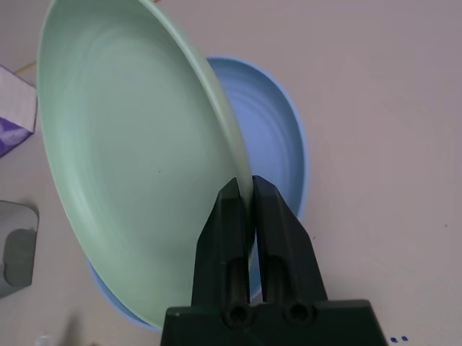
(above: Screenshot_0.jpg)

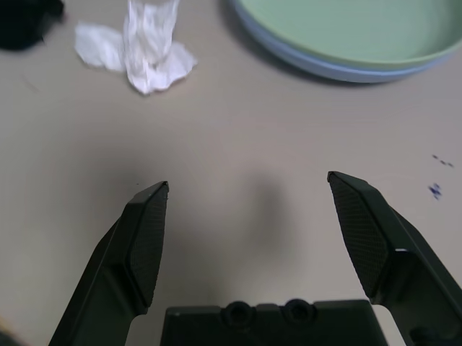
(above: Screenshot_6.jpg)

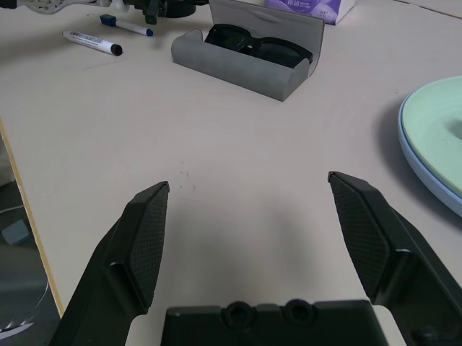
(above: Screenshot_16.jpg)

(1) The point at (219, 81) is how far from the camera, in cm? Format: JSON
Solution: {"result_cm": 30.7}
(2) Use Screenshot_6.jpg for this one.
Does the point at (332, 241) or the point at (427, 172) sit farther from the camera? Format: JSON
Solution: {"result": "point at (427, 172)"}
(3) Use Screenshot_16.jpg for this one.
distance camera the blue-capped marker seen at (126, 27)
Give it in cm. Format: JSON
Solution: {"result_cm": 39.7}
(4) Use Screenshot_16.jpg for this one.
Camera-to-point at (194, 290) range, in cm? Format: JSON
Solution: {"result_cm": 16.3}
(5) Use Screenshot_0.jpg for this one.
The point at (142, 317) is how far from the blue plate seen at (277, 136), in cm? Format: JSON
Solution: {"result_cm": 15.2}
